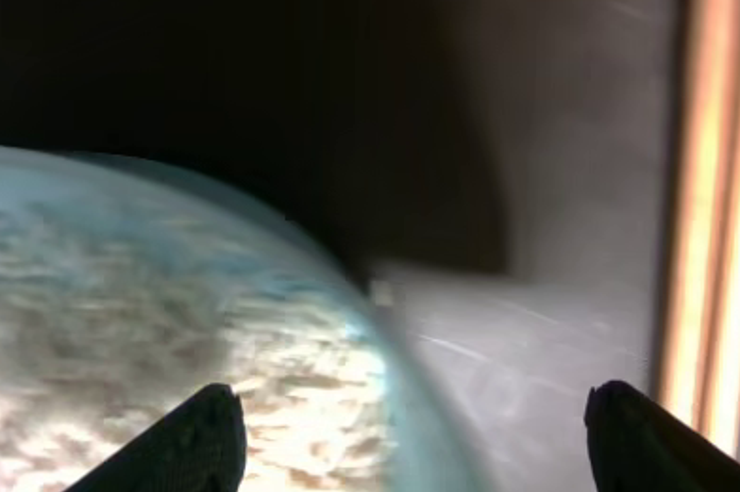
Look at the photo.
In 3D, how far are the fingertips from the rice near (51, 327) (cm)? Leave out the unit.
6.3
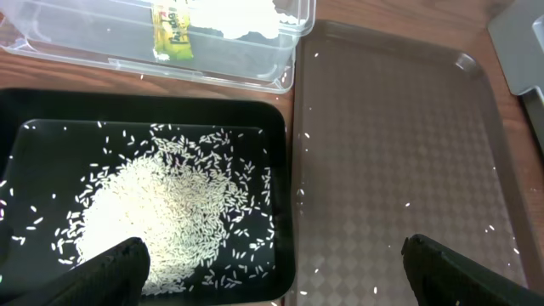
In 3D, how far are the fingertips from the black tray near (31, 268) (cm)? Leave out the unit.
25.0
